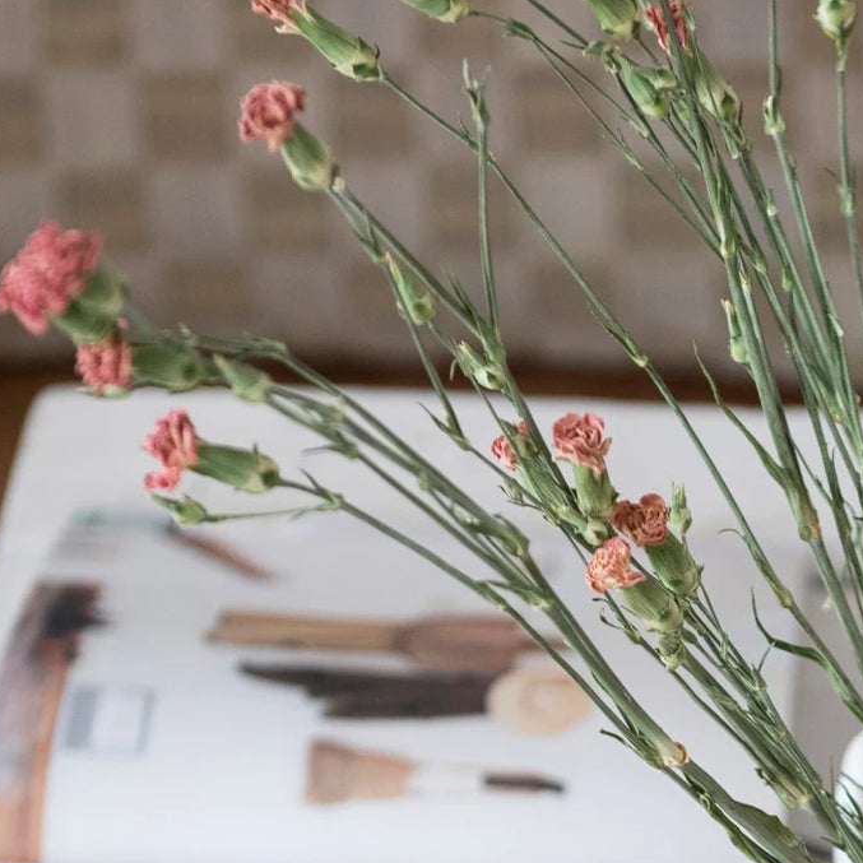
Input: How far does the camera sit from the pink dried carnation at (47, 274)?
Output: The pink dried carnation at (47, 274) has a depth from the camera of 25.7 in.
